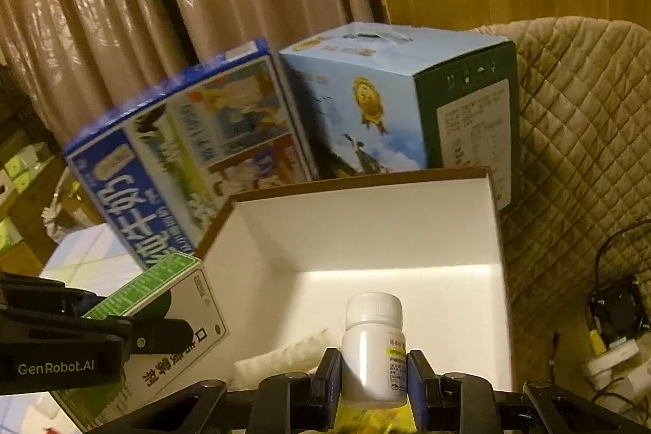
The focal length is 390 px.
The white bottle @ (372,346) lies at a distance from the cardboard box @ (158,165) of about 0.393 meters.
The width across the white bottle works out to 0.023 meters.
